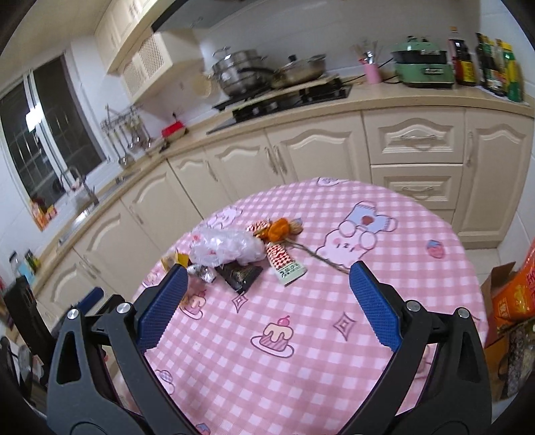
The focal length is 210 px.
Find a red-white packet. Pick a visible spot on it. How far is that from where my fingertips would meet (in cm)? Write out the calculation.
Where the fingertips would meet: at (270, 263), depth: about 12.9 cm
Red-white packet: at (284, 263), depth: about 27.7 cm
Forward = object depth - fingertip depth = 27.7 - 12.9 = 14.8 cm
Right of the fingertips: about 1.9 cm
Down from the fingertips: about 4.1 cm
Straight-line distance = sqrt(forward^2 + right^2 + down^2) = sqrt(14.8^2 + 1.9^2 + 4.1^2) = 15.5 cm
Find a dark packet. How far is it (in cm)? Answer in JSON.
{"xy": [241, 274], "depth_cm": 28.1}
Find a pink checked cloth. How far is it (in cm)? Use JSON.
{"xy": [300, 368], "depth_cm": 16.2}
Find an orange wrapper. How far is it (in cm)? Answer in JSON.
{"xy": [277, 229], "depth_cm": 30.2}
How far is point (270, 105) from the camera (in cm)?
86.7
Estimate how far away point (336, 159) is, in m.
0.771
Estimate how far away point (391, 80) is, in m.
0.760
